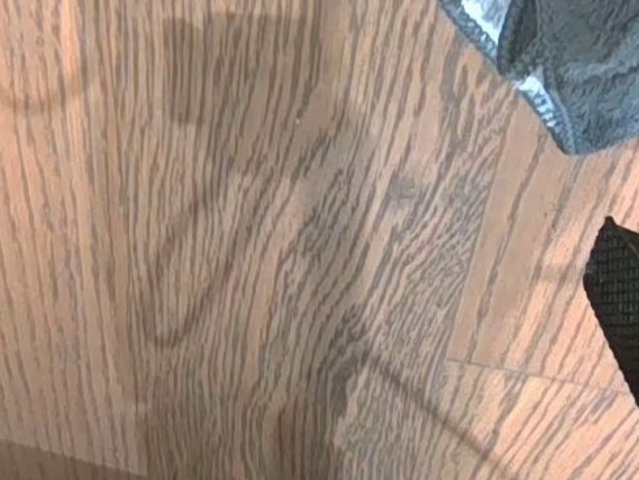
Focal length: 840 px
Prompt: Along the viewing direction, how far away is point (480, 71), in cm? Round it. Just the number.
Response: 26

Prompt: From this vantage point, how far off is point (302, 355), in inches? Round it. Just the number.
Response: 14

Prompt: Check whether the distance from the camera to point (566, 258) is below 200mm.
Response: No

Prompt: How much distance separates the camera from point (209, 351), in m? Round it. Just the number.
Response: 0.36

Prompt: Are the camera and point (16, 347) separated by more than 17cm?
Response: Yes

